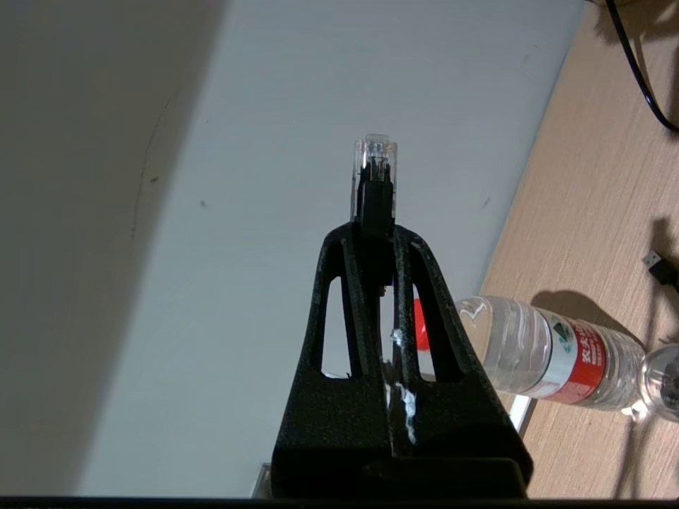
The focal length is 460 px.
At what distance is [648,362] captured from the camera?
0.960 feet

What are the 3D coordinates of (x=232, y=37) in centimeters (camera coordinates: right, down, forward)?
(-9.8, -19.9, 41.9)

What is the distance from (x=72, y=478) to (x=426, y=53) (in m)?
0.557

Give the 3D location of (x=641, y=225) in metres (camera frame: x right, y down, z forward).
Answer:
(0.262, -0.025, 0.395)

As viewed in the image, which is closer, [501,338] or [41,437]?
[501,338]

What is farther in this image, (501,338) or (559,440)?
(559,440)

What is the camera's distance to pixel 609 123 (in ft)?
1.483

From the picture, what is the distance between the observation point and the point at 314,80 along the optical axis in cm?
44.8

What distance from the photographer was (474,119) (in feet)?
1.671

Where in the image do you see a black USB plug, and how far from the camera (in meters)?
[658, 264], 0.363 meters

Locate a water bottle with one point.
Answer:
(559,361)

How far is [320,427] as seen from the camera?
7.4 centimetres

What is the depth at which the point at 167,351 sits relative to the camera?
1.467 ft

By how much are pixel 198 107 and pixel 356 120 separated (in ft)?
0.508

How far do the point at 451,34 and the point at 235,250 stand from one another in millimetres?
319

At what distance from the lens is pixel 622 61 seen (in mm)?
459

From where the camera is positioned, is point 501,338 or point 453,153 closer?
point 501,338

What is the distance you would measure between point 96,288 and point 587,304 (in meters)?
0.452

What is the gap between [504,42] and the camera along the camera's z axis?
1.655ft
